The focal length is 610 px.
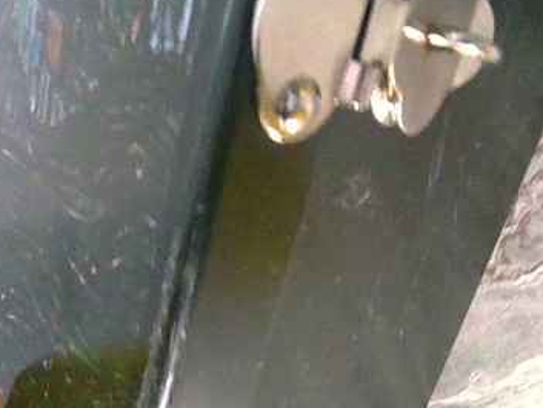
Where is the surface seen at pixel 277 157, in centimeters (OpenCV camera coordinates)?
(0.1, -0.5, 6.1)

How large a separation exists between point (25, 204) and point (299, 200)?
41mm

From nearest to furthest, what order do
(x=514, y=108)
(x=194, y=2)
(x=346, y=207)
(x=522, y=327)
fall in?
(x=194, y=2), (x=346, y=207), (x=514, y=108), (x=522, y=327)

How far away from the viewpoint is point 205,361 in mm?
69

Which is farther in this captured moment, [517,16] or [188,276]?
[517,16]

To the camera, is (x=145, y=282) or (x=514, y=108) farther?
(x=514, y=108)

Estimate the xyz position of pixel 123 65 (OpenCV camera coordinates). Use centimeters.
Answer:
(-1.6, -1.5, 6.3)

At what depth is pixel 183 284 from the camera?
0.202 ft

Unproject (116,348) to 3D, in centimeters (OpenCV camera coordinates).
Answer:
(-1.8, 1.7, 7.1)

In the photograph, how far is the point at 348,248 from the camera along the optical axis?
79 mm

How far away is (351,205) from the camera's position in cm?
7.5

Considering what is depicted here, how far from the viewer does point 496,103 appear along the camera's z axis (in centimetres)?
9.0

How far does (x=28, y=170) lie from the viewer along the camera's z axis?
8.2cm

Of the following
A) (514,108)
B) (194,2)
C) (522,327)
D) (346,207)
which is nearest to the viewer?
(194,2)

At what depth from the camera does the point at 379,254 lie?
0.086 meters

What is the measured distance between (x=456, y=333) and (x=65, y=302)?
0.275ft

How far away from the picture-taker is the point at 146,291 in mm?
65

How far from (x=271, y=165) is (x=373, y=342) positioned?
1.95 inches

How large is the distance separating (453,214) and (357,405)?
3.8 cm

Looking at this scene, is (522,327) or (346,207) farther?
(522,327)

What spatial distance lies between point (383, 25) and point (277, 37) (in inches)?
0.52

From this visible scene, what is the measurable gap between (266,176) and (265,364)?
2.9 cm

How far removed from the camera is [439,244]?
100 mm
